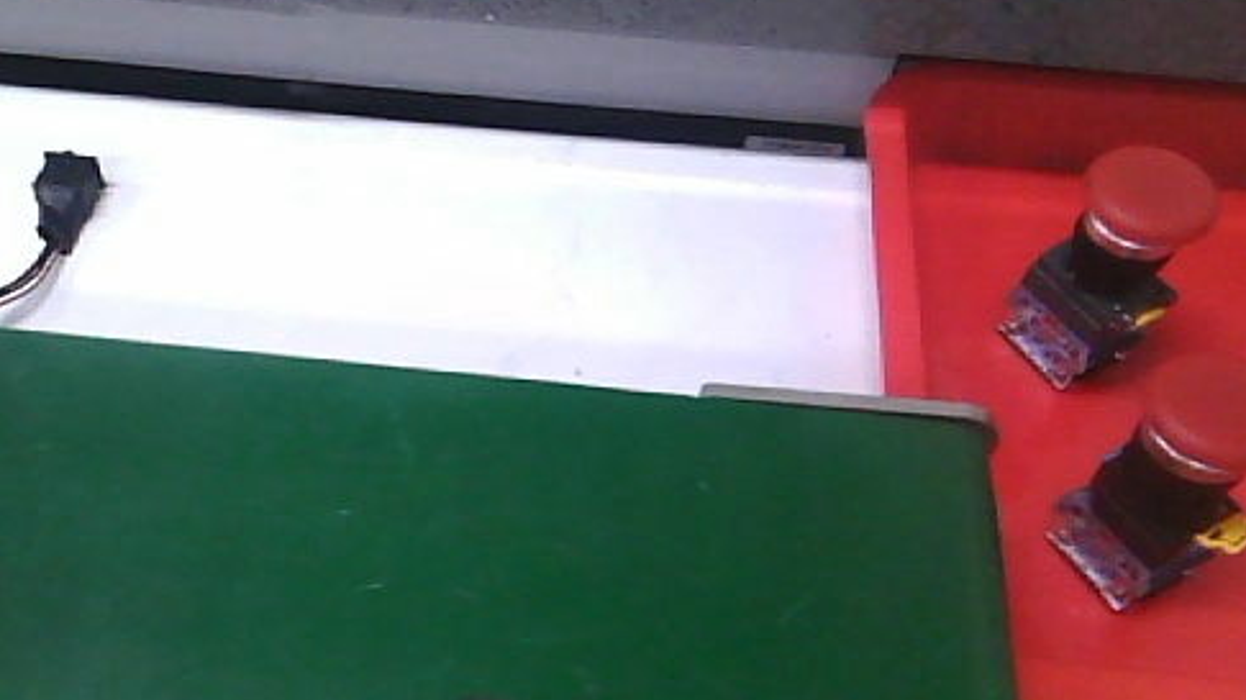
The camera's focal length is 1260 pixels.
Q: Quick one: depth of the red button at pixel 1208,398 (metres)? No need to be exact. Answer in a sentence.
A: Relative to the camera, the red button at pixel 1208,398 sits at a depth of 0.33 metres.
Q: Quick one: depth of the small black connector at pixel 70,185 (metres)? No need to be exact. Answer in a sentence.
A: Relative to the camera, the small black connector at pixel 70,185 sits at a depth of 0.47 metres.
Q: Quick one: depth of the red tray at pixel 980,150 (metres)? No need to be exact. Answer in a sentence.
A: Relative to the camera, the red tray at pixel 980,150 sits at a depth of 0.47 metres.
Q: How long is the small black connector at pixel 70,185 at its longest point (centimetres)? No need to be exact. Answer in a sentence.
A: The true length of the small black connector at pixel 70,185, not its pixel size, is 4 centimetres.
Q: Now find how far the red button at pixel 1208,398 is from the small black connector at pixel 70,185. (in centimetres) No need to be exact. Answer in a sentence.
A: The estimated distance from the red button at pixel 1208,398 to the small black connector at pixel 70,185 is 37 centimetres.
